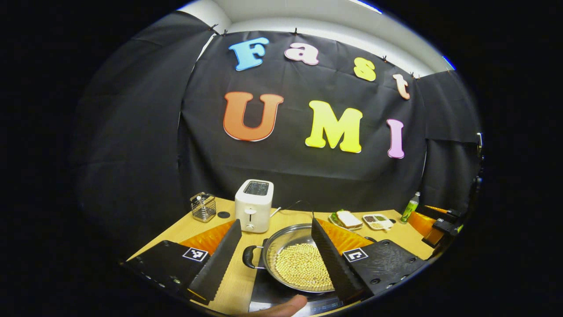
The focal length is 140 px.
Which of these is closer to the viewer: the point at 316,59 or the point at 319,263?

point at 319,263

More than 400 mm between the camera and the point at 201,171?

yep

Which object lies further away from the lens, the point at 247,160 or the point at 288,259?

point at 247,160

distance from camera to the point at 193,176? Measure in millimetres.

667

